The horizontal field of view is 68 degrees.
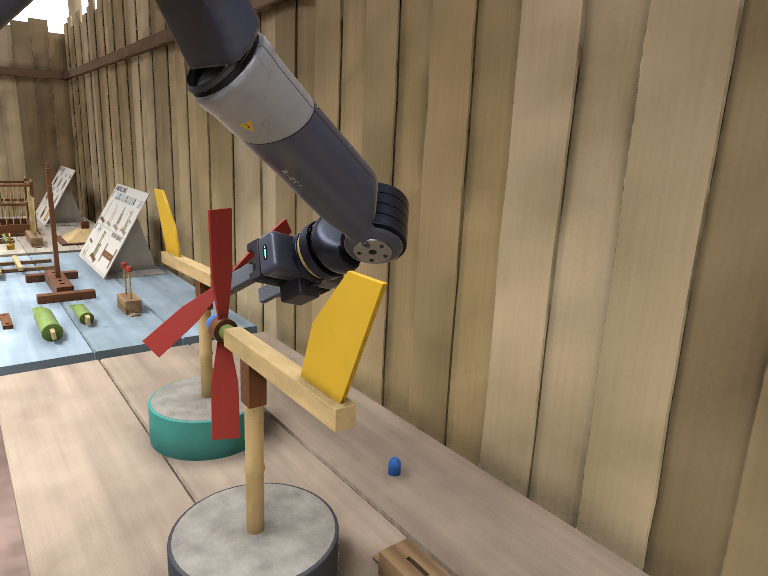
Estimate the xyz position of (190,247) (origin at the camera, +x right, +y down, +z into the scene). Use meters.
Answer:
(-0.619, -0.130, 1.837)

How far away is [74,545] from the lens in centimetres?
63.8

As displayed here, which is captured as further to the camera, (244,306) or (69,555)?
(244,306)

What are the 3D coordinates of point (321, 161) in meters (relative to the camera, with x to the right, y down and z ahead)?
(-0.055, -0.112, 0.507)

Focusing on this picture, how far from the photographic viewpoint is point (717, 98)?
0.548m

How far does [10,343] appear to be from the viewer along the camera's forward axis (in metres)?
1.231

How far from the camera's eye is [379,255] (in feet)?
1.969

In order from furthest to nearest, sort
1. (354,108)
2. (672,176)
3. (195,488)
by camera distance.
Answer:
(354,108), (195,488), (672,176)

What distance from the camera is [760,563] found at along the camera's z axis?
1.848 feet

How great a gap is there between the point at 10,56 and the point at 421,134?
3092 millimetres

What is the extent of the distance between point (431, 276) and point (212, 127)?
3.198ft

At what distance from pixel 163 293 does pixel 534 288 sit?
4.090 ft

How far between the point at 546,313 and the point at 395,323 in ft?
1.093

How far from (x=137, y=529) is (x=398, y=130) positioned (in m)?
0.682

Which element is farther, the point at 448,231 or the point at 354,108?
the point at 354,108

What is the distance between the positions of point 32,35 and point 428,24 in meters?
3.082

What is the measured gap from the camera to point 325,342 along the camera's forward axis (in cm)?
42.3

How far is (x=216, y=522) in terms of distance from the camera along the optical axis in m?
0.593

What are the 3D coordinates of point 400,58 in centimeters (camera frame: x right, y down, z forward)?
(2.6, -36.8, 92.1)

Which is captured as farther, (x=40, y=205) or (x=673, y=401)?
(x=40, y=205)

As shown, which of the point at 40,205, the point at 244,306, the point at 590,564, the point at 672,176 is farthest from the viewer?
the point at 40,205

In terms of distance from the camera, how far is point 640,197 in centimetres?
62.0

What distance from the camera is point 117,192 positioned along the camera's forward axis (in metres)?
2.090
